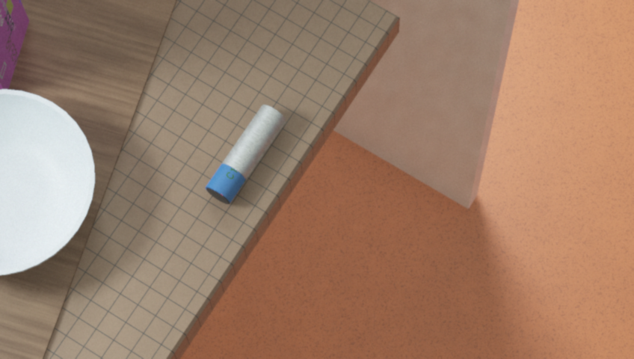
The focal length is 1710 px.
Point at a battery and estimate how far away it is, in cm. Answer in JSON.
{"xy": [245, 154], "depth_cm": 105.9}
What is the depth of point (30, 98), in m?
1.05
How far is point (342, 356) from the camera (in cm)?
189.2
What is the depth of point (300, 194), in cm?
195.4
